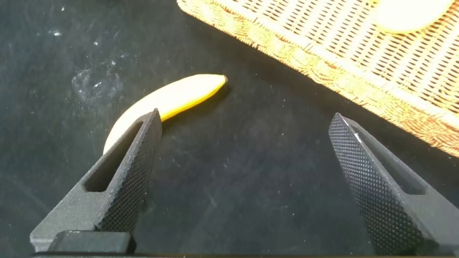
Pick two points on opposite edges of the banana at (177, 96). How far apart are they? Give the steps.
True size ≈ 14.6 cm
Opposite edges: (109, 132), (220, 74)
Apparent size = √((220 - 109)² + (132 - 74)²) = 125 px
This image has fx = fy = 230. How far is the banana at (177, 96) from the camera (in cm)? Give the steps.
Depth = focal length × true size / apparent size = 230 × 14.6 / 125 = 26.9 cm
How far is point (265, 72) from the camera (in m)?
0.281
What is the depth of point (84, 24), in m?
0.320
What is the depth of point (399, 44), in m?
0.258
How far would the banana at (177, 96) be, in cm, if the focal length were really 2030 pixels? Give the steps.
Depth = focal length × true size / apparent size = 2030 × 14.6 / 125 = 237.1 cm
